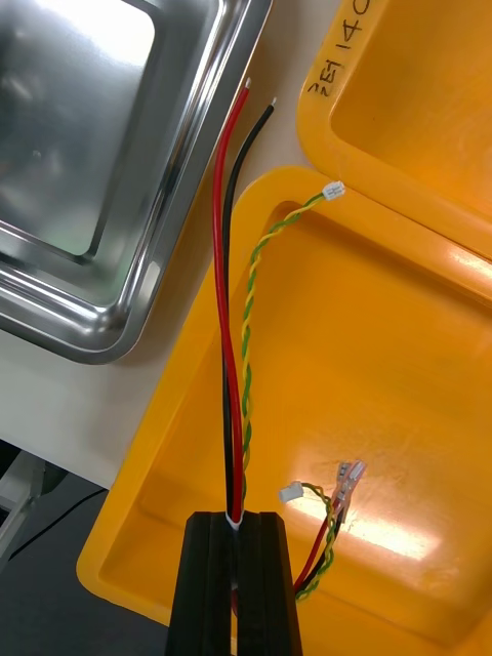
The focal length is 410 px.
<question>At what distance from the camera does point (155, 69) appear in m? Digits only.</question>
<answer>0.224</answer>
<question>Range to point (87, 122) in m? Digits only.</question>
<answer>0.238</answer>
<question>Estimate how far point (452, 134) lies from point (153, 75) in the physical scene. Use m. Digits only.</question>
<answer>0.170</answer>
<question>Which is the far one, point (377, 141) or point (374, 604)?</question>
<answer>point (374, 604)</answer>
